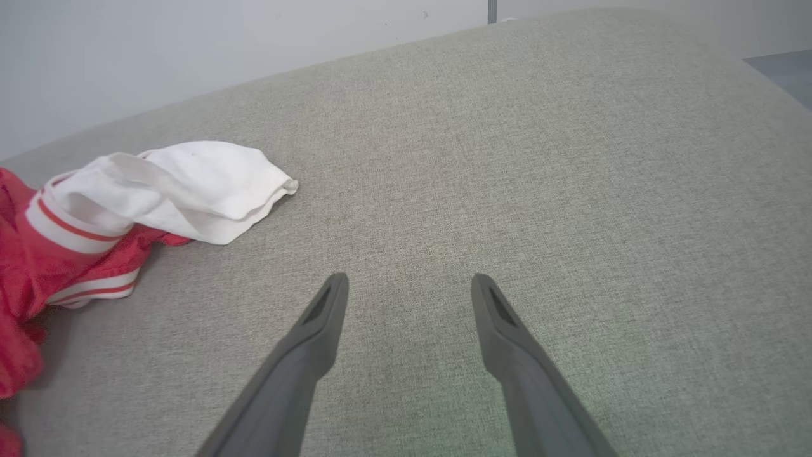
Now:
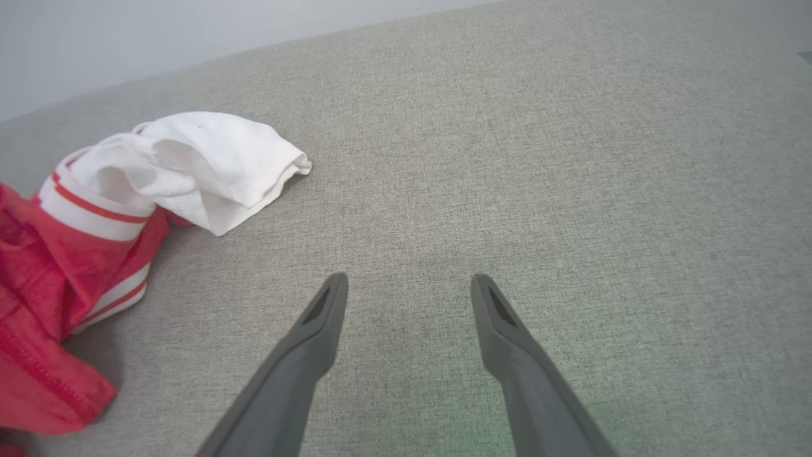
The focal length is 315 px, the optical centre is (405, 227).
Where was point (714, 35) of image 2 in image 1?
[660, 48]
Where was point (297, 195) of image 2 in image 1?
[286, 210]
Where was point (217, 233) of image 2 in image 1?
[213, 247]
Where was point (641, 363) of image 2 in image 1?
[597, 339]
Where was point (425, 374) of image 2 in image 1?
[404, 361]
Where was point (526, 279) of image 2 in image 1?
[492, 272]
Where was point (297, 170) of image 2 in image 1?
[285, 192]
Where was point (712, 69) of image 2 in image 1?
[657, 78]
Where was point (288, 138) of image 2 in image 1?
[276, 160]
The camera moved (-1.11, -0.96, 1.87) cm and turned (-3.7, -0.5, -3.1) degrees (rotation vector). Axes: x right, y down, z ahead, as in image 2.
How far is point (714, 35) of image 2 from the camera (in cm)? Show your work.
In image 1: (660, 48)
Lens distortion: too large to triangulate
Depth by eye ≈ 24.0 cm
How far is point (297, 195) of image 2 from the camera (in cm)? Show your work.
In image 1: (286, 210)
Lens distortion: small
Corrected for the turn = (286, 210) rotated by (3.7, 0.5, 3.1) degrees = (290, 183)
Shift in y = 183 - 195 = -12 px
Pixels from centre = 183 - 227 = -44 px
Depth = (focal length × move down - pixels from centre × move ahead) / shift = (315 × (-0.96) - (-44) × 1.87) / (-12) = (-302.4 - (-82.28)) / (-12) = -220.12 / (-12) = 18.3 cm
